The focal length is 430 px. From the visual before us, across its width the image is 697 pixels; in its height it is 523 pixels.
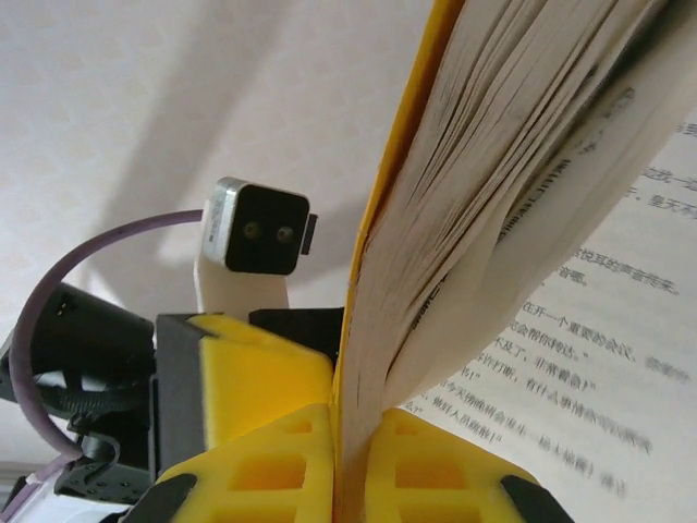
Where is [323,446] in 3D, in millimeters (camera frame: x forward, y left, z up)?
(72, 4, -31)

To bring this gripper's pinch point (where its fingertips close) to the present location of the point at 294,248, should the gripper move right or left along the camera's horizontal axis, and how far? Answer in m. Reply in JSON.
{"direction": "left", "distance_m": 0.027}

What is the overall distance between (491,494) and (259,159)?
2.051ft

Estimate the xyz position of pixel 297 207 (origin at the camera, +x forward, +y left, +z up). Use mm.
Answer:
(210, 25, 28)

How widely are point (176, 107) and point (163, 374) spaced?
533mm

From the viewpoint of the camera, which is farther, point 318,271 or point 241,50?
point 318,271

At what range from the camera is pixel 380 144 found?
69.4cm

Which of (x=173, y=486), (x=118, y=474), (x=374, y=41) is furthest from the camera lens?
(x=374, y=41)

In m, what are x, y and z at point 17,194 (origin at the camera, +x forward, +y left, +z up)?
(0.540, 0.420, 0.090)

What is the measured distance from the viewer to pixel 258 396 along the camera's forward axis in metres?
0.118

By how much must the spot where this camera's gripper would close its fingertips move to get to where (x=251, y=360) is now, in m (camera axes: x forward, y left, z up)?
(0.026, 0.028, 0.010)

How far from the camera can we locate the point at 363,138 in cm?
68.1

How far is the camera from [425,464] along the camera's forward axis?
0.071 m

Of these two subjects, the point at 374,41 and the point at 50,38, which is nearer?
the point at 50,38

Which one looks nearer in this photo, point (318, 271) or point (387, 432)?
point (387, 432)

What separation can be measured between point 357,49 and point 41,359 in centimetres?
59.4

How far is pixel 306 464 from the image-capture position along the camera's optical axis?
69 mm

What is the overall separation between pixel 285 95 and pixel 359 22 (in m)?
0.156

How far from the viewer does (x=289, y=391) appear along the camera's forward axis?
119 mm

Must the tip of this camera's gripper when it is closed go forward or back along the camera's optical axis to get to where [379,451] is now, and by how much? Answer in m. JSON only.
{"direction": "back", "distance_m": 0.022}

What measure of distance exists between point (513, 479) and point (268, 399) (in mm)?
72

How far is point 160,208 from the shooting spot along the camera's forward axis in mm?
604

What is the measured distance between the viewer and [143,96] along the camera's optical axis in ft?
1.838

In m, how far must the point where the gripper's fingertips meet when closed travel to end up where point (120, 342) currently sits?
0.178

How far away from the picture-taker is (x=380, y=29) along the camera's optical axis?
64.4 centimetres

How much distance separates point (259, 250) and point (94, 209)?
486 mm

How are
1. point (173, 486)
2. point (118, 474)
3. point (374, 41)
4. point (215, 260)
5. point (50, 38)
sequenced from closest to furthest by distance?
point (173, 486), point (215, 260), point (118, 474), point (50, 38), point (374, 41)
